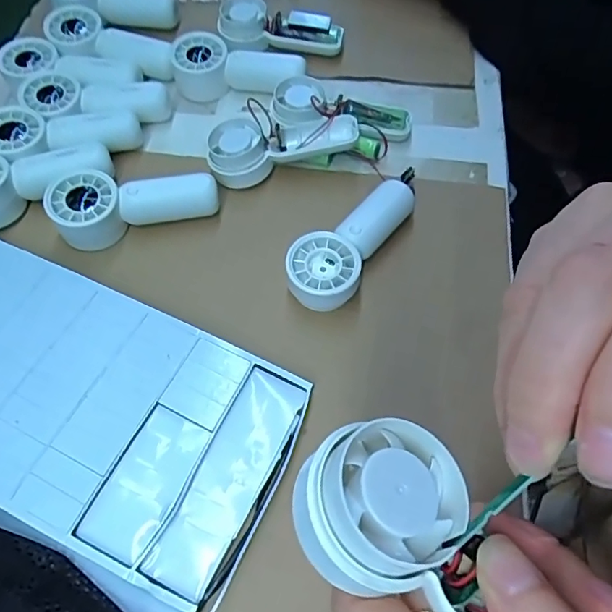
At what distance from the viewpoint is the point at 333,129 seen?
14.95 inches

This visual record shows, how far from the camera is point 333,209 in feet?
1.271

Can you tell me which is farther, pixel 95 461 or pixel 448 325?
pixel 448 325

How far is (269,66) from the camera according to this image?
418 millimetres

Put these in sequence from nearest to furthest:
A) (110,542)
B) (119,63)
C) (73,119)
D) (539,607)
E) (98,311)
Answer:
1. (539,607)
2. (110,542)
3. (98,311)
4. (73,119)
5. (119,63)

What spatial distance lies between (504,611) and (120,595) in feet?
0.646

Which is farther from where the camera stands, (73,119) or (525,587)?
(73,119)

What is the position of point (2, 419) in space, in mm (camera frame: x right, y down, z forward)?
(-166, 62, 277)

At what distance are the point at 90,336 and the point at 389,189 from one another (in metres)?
0.215

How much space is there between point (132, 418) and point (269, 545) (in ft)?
0.334

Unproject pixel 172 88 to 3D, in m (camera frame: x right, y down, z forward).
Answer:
(-0.114, -0.185, 0.431)

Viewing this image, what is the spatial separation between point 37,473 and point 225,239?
190mm

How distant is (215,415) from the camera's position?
0.283 metres

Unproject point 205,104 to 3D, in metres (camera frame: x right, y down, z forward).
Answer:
(-0.086, -0.172, 0.431)

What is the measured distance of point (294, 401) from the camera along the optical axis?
29.5 centimetres

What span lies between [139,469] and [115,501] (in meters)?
0.019

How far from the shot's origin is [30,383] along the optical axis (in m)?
0.287

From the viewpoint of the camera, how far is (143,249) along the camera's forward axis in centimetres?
35.4

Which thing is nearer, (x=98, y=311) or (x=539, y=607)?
(x=539, y=607)

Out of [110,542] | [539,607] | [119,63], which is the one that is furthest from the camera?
[119,63]

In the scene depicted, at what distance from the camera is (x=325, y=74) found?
0.440 m

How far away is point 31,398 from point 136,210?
0.138 m

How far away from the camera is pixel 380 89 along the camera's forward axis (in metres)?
0.434
